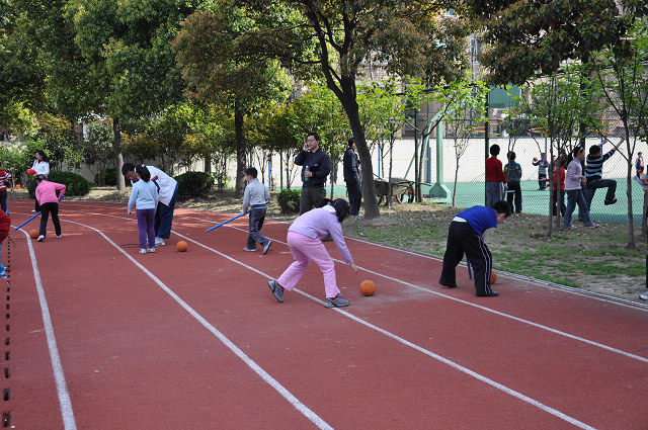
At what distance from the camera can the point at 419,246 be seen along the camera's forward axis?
12.4 metres

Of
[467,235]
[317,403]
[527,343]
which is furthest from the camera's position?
[467,235]

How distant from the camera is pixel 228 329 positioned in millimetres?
6930

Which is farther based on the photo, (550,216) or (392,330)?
(550,216)

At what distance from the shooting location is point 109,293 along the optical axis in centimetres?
873

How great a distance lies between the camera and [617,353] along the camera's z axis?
19.6 feet

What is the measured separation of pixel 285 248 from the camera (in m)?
12.5

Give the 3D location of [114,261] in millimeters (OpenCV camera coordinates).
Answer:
(-3574, 796, 11281)

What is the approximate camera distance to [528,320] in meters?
7.18

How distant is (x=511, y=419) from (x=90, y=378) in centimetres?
335

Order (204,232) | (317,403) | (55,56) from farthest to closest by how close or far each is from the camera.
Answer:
(55,56), (204,232), (317,403)

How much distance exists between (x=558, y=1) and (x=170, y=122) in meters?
21.2

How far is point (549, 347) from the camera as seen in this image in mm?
6203

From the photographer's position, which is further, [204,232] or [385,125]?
[385,125]

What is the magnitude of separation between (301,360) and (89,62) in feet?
66.8

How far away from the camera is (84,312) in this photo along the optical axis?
7.73 meters

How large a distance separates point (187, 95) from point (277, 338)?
10939 millimetres

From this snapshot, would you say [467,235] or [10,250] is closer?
[467,235]

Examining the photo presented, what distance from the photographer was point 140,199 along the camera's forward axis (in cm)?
1187

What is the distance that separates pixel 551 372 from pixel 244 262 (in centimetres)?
636

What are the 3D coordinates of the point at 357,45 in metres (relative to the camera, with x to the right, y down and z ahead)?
(0.69, -3.46, 13.43)

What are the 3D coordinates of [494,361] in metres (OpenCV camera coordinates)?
(1.50, 1.29, 5.80)

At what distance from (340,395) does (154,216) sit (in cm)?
804
